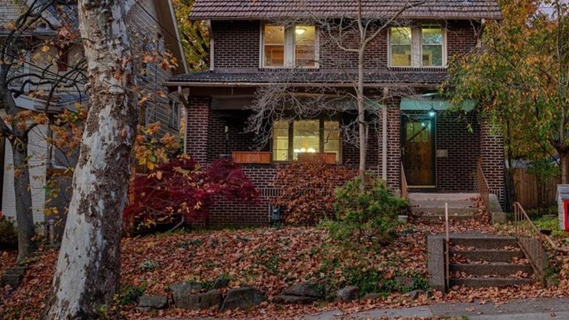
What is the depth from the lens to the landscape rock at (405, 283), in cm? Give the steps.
Edges: (394, 282), (414, 282)
True span parallel to the image plane ≈ 34.5 cm
Span in pixels = 414 − 394 = 20 px
Focal length ≈ 650 px
Depth = focal length × true span ÷ span in pixels = 650 × 34.5 ÷ 20 = 1121.2 cm
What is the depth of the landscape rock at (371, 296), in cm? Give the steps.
Edges: (361, 296), (381, 296)
True span parallel to the image plane ≈ 34.5 cm
Span in pixels = 381 − 361 = 20 px
Depth = focal length × true span ÷ span in pixels = 650 × 34.5 ÷ 20 = 1121.2 cm
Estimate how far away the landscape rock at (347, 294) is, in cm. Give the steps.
Edges: (336, 298), (358, 289)
True span parallel to the image plane ≈ 41.4 cm
Span in pixels = √((358 − 336)² + (298 − 289)²) = 24 px
Depth = focal length × true span ÷ span in pixels = 650 × 41.4 ÷ 24 = 1121.2 cm
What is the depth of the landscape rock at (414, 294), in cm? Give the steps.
Edges: (406, 297), (424, 290)
True span parallel to the image plane ≈ 32.8 cm
Span in pixels = √((424 − 406)² + (297 − 290)²) = 19 px
Depth = focal length × true span ÷ span in pixels = 650 × 32.8 ÷ 19 = 1122.1 cm
